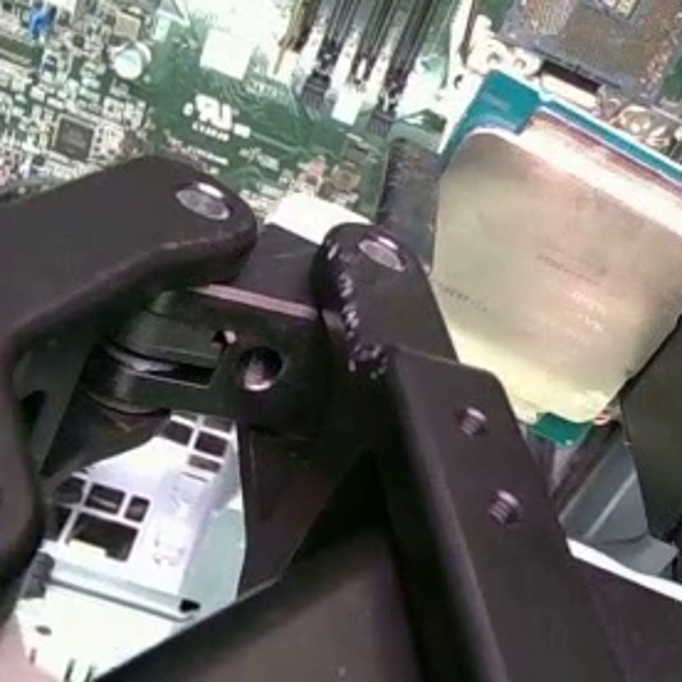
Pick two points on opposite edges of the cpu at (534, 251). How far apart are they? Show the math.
True size ≈ 4.3 cm
Edges: (437, 195), (671, 332)
Size in the image = √((671 − 437)² + (332 − 195)²) = 271 px
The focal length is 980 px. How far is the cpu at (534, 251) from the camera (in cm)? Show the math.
Distance = focal length × true size / size in the image = 980 × 4.3 / 271 = 15.5 cm
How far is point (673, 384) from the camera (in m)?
0.15
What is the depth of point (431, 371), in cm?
8.9
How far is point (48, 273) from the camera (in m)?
0.08
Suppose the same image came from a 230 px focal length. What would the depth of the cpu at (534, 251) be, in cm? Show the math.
Distance = focal length × true size / size in the image = 230 × 4.3 / 271 = 3.6 cm
